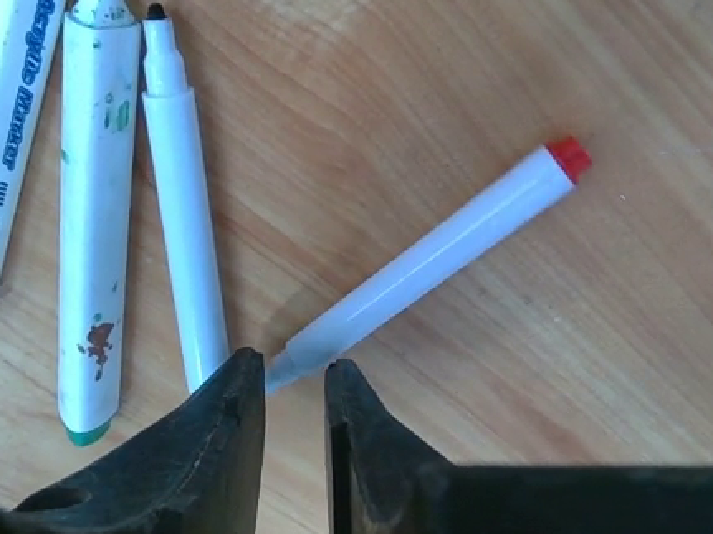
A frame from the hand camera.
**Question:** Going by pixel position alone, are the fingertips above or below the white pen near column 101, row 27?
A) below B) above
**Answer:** A

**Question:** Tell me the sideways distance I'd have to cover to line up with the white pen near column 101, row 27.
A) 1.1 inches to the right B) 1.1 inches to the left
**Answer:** B

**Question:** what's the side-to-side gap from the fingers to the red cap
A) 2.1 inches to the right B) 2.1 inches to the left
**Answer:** A

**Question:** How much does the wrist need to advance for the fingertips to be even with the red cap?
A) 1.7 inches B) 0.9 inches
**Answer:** B

